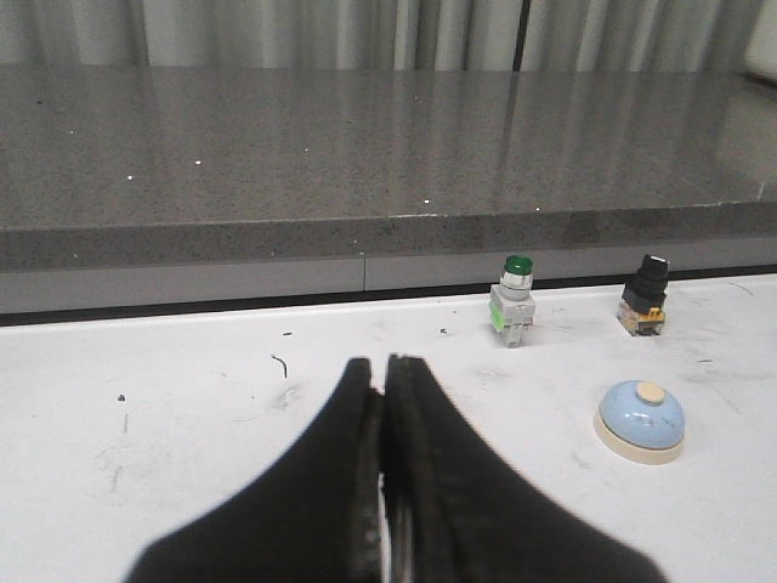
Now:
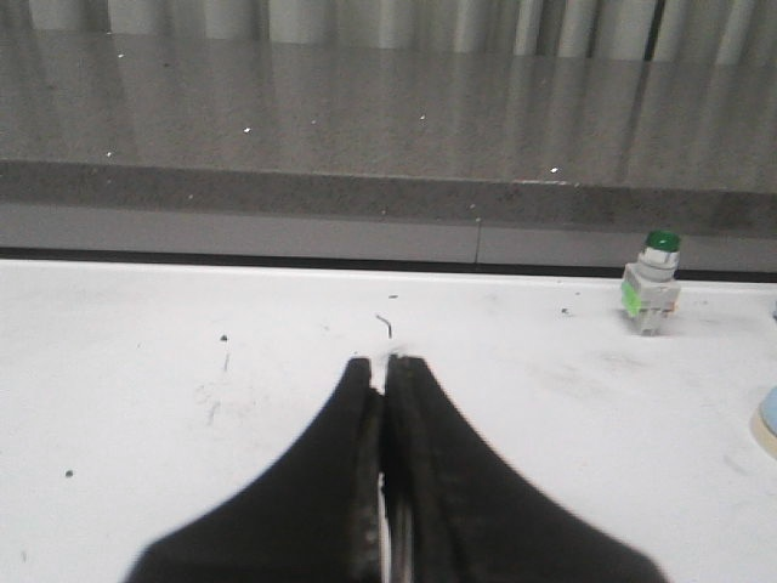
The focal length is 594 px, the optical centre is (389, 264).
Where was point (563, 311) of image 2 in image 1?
[442, 331]
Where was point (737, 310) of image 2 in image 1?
[589, 314]
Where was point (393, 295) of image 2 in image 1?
[287, 332]
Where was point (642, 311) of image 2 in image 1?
[506, 327]
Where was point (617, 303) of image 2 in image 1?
[487, 318]
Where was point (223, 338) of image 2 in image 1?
[121, 398]
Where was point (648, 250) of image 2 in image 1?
[507, 275]
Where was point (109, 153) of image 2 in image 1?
out of view
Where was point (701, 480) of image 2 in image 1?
[553, 478]
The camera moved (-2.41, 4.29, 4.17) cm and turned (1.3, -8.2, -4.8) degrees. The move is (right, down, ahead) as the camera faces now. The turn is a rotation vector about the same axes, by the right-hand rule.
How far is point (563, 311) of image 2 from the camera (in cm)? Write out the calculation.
Same point in image 1: (442, 331)
Lens distortion: small
Corrected for the turn = (442, 331) rotated by (-1.3, 8.2, 4.8) degrees = (523, 354)
Shift in y = 354 − 311 = 43 px
Pixels from centre = 354 − 264 = 90 px
Depth = (focal length × move down − pixels from centre × move ahead) ÷ shift = (594 × 4.29 − 90 × 4.17) ÷ 43 = (2548.26 − 375.3) ÷ 43 = 2172.96 ÷ 43 = 50.5 cm
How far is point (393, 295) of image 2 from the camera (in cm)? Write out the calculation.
Same point in image 1: (287, 332)
Lens distortion: small
Corrected for the turn = (287, 332) rotated by (-1.3, 8.2, 4.8) degrees = (367, 339)
Shift in y = 339 − 295 = 44 px
Pixels from centre = 339 − 264 = 75 px
Depth = (focal length × move down − pixels from centre × move ahead) ÷ shift = (594 × 4.29 − 75 × 4.17) ÷ 44 = (2548.26 − 312.75) ÷ 44 = 2235.51 ÷ 44 = 50.8 cm
